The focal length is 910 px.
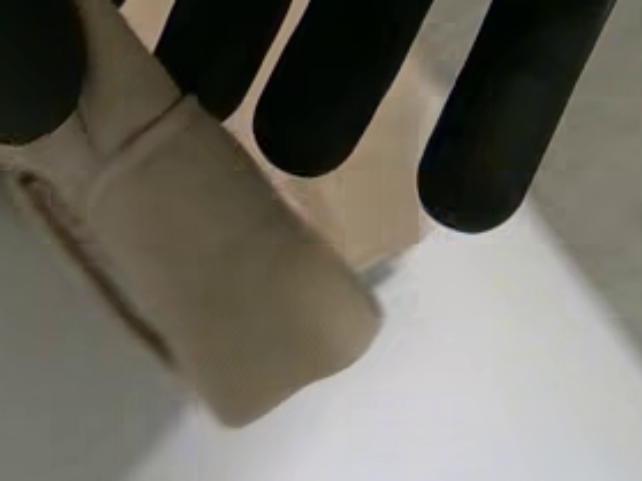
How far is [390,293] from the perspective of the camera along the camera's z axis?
44.9 centimetres

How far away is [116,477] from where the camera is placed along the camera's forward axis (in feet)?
0.85

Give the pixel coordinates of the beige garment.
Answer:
(222,277)

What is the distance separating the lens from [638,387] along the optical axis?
640mm

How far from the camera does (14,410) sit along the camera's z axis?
246mm

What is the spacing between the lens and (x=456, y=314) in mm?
492

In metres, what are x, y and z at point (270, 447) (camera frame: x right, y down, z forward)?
(-0.018, 0.071, 0.316)

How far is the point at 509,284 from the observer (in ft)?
1.89

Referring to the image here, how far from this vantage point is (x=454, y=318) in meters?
0.48

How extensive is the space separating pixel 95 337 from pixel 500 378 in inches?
10.28

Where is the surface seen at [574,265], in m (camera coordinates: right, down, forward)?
(0.183, 0.018, 0.699)

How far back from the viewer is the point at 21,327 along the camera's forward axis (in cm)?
26.5
